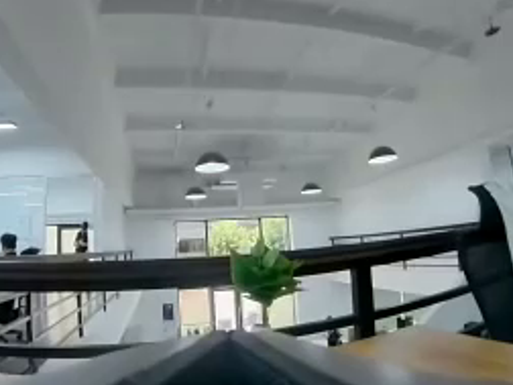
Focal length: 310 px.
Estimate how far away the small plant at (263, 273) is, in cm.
57.2
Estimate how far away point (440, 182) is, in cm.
480.8
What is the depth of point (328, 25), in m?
3.511
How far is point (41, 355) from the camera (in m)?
0.706
